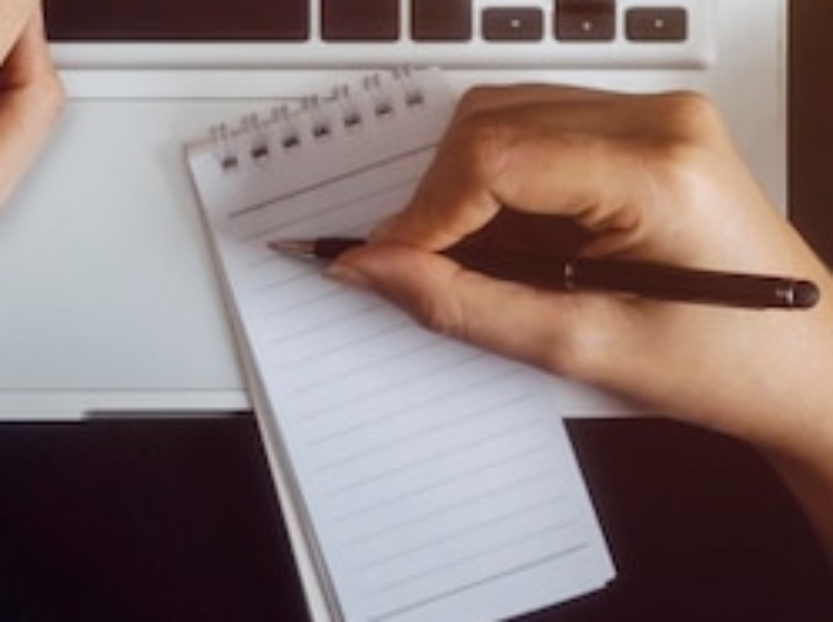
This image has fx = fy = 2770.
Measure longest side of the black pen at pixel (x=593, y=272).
~13.9cm

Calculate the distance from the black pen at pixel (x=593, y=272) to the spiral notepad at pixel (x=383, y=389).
~6.5cm

